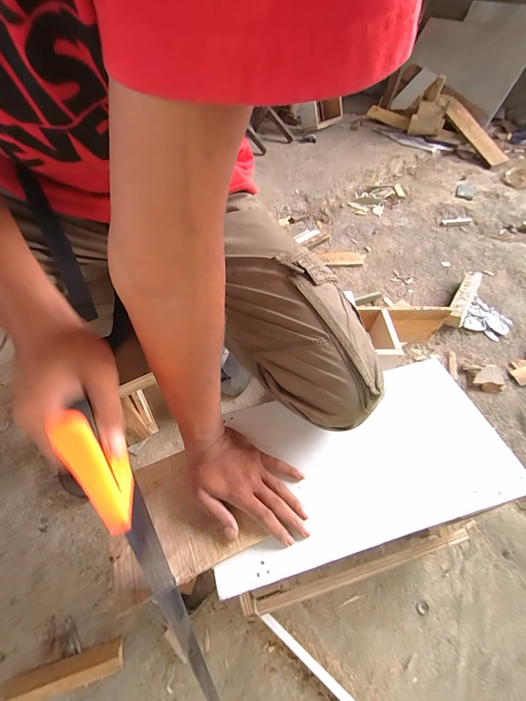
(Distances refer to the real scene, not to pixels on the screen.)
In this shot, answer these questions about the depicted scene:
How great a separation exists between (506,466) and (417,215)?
1.197m

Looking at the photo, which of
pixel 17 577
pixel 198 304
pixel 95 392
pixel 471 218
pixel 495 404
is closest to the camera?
pixel 198 304

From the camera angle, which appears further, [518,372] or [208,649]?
[518,372]

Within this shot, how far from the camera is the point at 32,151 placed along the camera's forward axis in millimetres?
229

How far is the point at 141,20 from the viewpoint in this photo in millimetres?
112

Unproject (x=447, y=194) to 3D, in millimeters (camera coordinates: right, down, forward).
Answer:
(813, -690, 1391)

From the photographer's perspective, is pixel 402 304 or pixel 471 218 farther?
pixel 471 218

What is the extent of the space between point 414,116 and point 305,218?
37.35 inches

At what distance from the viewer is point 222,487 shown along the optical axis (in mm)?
374

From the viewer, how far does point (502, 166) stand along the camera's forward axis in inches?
61.76

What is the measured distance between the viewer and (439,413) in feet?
1.657

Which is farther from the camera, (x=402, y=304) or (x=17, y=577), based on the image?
(x=402, y=304)

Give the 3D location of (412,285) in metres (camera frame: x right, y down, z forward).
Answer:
(0.505, -0.220, 1.062)

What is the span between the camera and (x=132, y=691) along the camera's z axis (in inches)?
19.12

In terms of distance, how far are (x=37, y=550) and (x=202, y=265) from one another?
2.314ft

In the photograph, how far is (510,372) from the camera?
85.6 cm

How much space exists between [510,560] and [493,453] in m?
0.325

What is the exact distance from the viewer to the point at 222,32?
4.61 inches

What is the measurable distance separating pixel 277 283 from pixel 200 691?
62.7 centimetres

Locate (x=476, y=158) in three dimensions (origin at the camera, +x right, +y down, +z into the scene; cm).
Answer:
(111.2, -100.1, 163.9)

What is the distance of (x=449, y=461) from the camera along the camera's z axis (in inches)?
17.86

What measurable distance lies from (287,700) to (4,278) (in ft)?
2.235

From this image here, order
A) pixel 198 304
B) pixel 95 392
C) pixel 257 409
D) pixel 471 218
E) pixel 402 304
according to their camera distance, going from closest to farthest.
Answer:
pixel 198 304 → pixel 95 392 → pixel 257 409 → pixel 402 304 → pixel 471 218
